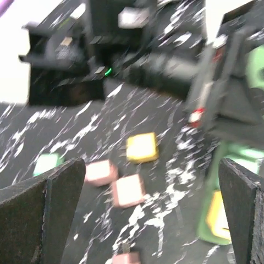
Q: left/right distance from the fingertips to the yellow-ended block at pixel (218, 214)
No need to be exact. Say it as you would aloud.
A: Seven centimetres right.
